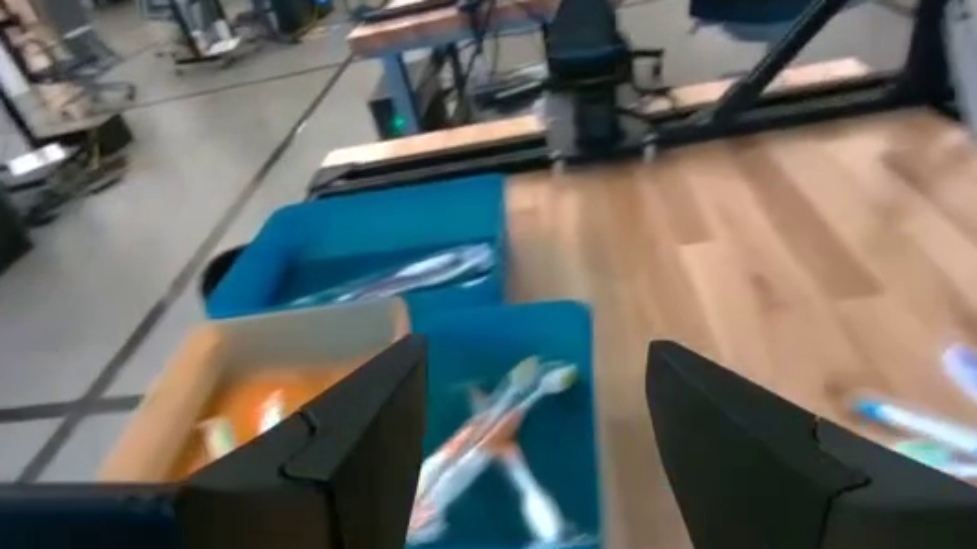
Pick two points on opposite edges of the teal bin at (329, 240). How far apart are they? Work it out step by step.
Real size ≈ 27.1 cm
Opposite edges: (221, 280), (504, 240)
Size in pixels = √((504 - 221)² + (280 - 240)²) = 286 px
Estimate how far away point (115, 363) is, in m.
2.14
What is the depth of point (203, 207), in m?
3.17
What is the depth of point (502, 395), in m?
0.40
